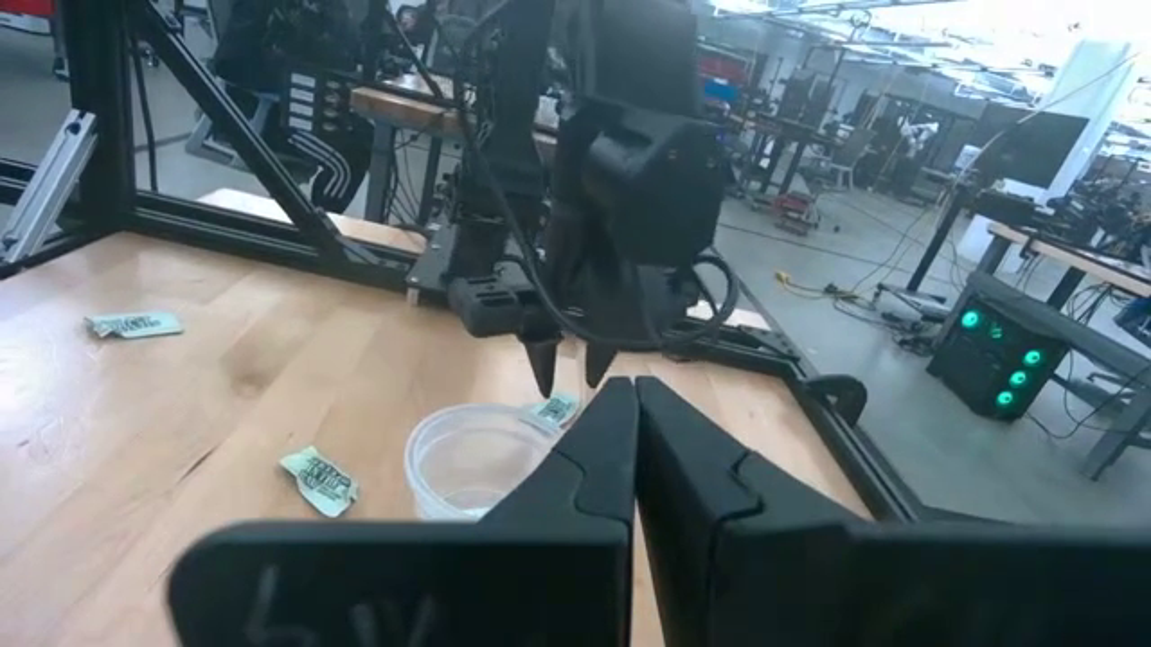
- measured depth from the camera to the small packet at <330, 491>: 0.345 m.
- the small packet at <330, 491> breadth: 0.025 m.
